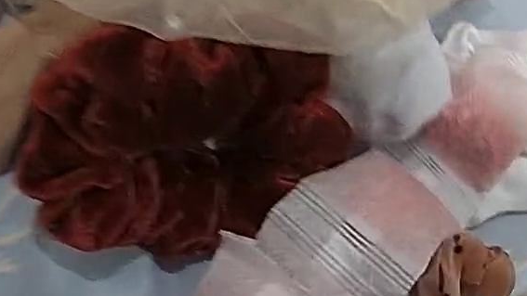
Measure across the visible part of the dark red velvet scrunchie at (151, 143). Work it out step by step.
True span ≈ 7.6 cm
Edge pixels: (27, 127), (320, 170)
Apparent span = √((320 - 27)² + (170 - 127)²) = 296 px
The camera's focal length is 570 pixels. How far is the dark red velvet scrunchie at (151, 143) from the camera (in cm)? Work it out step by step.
Distance = focal length · true span / apparent span = 570 · 7.6 / 296 = 14.6 cm
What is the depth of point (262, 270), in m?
0.130
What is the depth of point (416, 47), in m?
0.154
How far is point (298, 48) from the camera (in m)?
0.126
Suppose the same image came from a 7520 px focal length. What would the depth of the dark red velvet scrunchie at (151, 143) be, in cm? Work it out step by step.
Distance = focal length · true span / apparent span = 7520 · 7.6 / 296 = 193.1 cm
